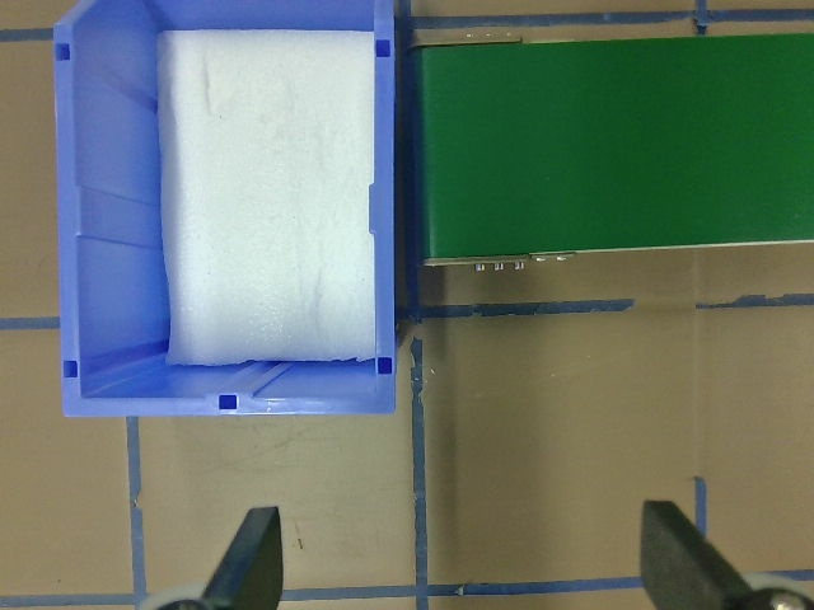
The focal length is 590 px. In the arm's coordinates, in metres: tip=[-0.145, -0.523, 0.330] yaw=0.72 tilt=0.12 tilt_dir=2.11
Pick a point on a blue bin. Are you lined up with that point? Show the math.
Blue bin: at (115, 304)
Spot straight below the gripper: (421, 377)
Gap right in the picture ≈ -0.207 m
Gap up in the picture ≈ 0.066 m
Picture right, in the arm's axes = (cos(yaw), sin(yaw)) = (cos(0.72), sin(0.72)) = (0.752, 0.659)
Picture up, in the arm's axes = (-sin(yaw), cos(yaw)) = (-0.659, 0.752)
Move = gap right * picture right + gap up * picture up = -0.207 * (0.752, 0.659) + 0.066 * (-0.659, 0.752) = (-0.199, -0.087) m
New position = tip + move = (-0.145, -0.523) + (-0.199, -0.087) = (-0.344, -0.610) m
Length of the move = sqrt((-0.199)^2 + (-0.087)^2) = 0.217 m
Lined up (within 0.02 m)? 0.217 >= 0.02, so no
